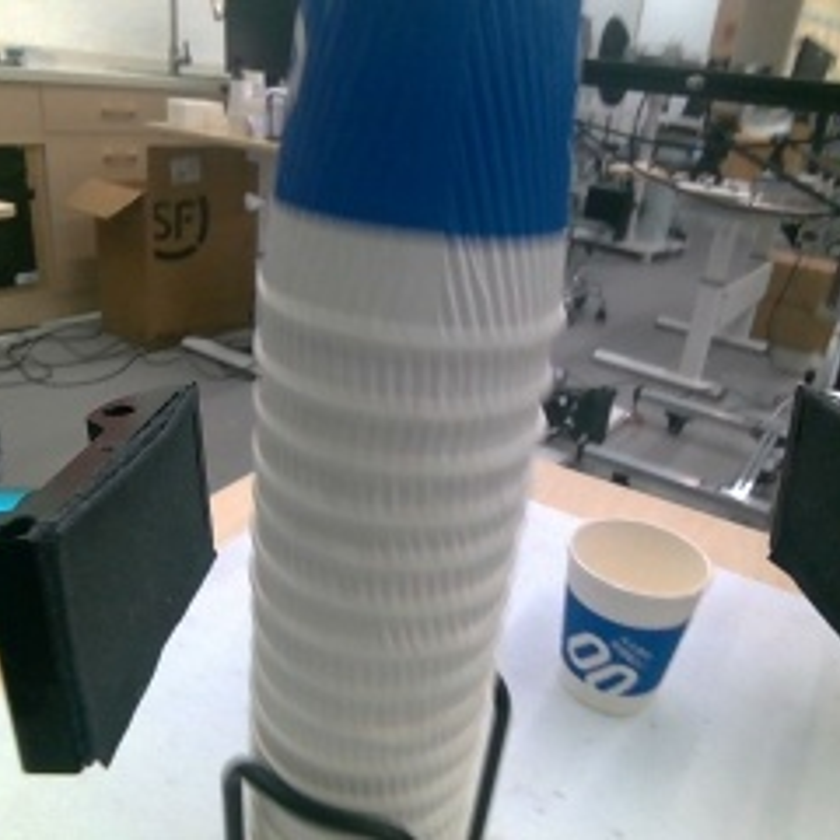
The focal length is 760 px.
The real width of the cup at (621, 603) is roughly 6.7 centimetres.
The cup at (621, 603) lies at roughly 39.6 centimetres from the camera.
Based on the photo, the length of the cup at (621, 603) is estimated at 10.7 centimetres.
